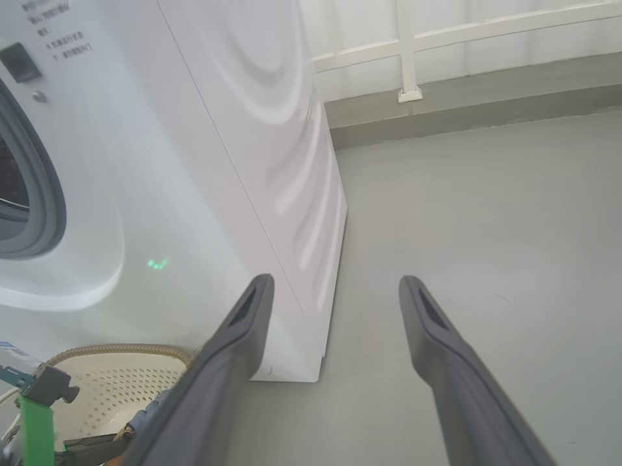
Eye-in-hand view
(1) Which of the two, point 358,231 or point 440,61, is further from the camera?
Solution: It's point 440,61.
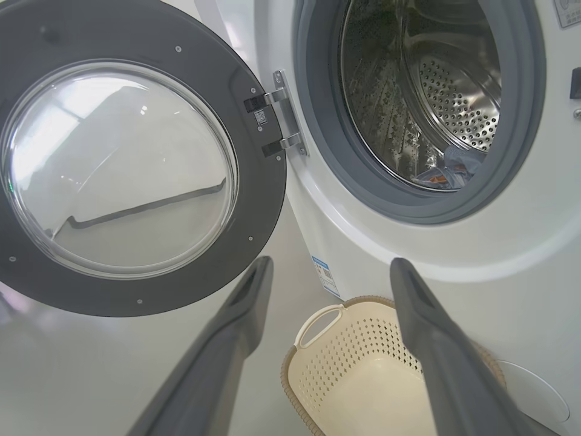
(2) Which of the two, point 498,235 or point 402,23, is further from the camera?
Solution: It's point 402,23.
